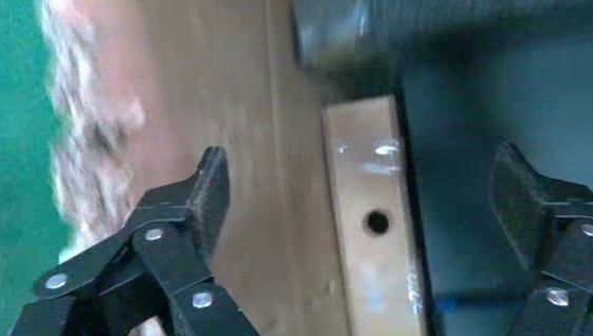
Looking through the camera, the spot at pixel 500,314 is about 29.9 centimetres away.
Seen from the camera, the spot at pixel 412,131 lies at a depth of 31.5 centimetres.
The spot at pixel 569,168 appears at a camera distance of 27.6 centimetres.
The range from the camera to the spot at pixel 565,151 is 27.6 centimetres.
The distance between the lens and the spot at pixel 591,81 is 26.7 centimetres.
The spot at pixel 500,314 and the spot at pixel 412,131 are 13.4 centimetres apart.
